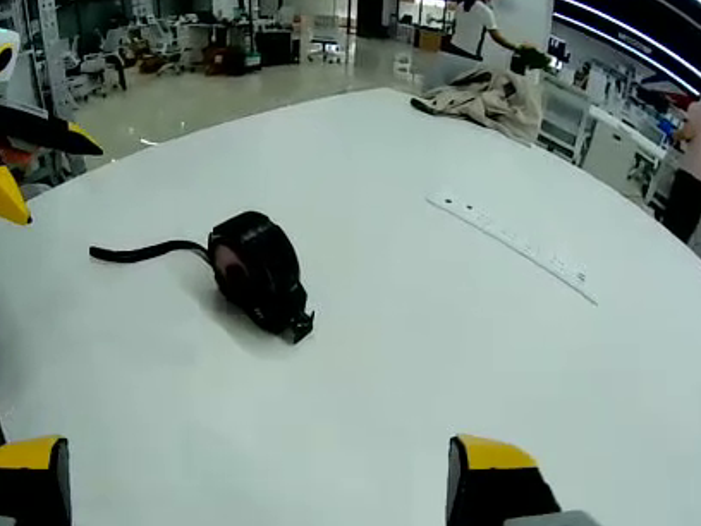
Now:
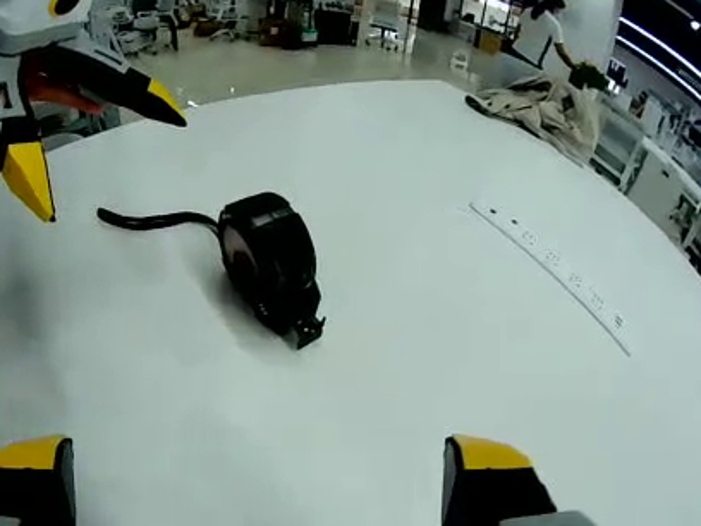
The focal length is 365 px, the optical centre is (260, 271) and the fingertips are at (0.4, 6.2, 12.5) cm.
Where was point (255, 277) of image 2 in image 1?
[249, 285]
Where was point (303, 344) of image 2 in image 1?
[298, 339]
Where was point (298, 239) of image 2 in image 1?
[282, 248]
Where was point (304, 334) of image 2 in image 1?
[298, 329]
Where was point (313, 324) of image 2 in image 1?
[304, 318]
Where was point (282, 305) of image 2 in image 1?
[276, 307]
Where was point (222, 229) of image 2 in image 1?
[213, 249]
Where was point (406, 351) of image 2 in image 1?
[389, 335]
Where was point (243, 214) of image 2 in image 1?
[231, 232]
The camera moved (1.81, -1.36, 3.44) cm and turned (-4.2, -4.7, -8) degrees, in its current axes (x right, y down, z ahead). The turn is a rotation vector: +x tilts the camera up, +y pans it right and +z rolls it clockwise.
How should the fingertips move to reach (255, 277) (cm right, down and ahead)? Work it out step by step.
Match in image 1: (249, 285)
Lens distortion: small
With the camera's turn undone = (249, 285) rotated by (4.2, 4.7, 8) degrees = (279, 259)
Parallax in x = 279 - 255 = 24 px
Pixels from centre = 279 - 260 = 19 px
Depth = (focal length × move right - pixels from centre × move ahead) / parallax = (365 × 1.81 - 19 × 3.44) / 24 = (660.65 - 65.36) / 24 = 595.29 / 24 = 24.8 cm
Right of the camera = (x - centre x) × depth / focal length = (255 - 260) × 24.8 / 365 = -0.3 cm
Down from the camera = (y - centre y) × depth / focal length = (277 - 271) × 24.8 / 365 = 0.4 cm
From the fingertips = (right, down, depth) - fingertips = (-0.3, 0.4, 24.8) - (0.4, 6.2, 12.5) = (-0.7, -5.8, 12.3) cm
Between the fingers? no
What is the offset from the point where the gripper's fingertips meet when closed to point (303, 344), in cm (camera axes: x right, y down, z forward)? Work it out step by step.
Match in image 1: (298, 339)
Lens distortion: small
With the camera's turn undone = (298, 339) rotated by (4.2, 4.7, 8) degrees = (320, 319)
Parallax in y = 319 - 344 = -25 px
Pixels from centre = 319 - 271 = 48 px
Depth = (focal length × move down - pixels from centre × move ahead) / parallax = (365 × (-1.36) - 48 × 3.44) / (-25) = (-496.4 - 165.12) / (-25) = -661.52 / (-25) = 26.5 cm
Right of the camera ≈ 3.2 cm
Down from the camera ≈ 5.4 cm
From the fingertips = (right, down, depth) - fingertips = (3.2, 5.4, 26.5) - (0.4, 6.2, 12.5) = (2.8, -0.8, 14.0) cm
Between the fingers? no
